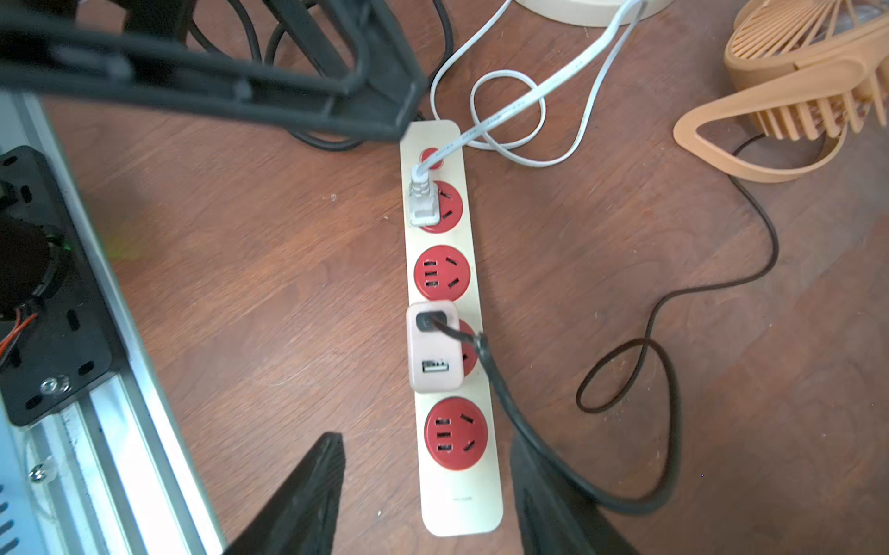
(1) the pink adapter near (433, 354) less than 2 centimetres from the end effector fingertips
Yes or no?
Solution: No.
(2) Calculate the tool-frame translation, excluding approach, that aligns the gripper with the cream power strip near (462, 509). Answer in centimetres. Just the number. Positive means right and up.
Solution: [2, -10]
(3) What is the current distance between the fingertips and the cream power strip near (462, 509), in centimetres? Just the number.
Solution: 11
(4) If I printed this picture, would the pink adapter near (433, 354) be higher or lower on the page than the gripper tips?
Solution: Higher.
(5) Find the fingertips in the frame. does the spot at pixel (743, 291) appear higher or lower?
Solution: Higher.
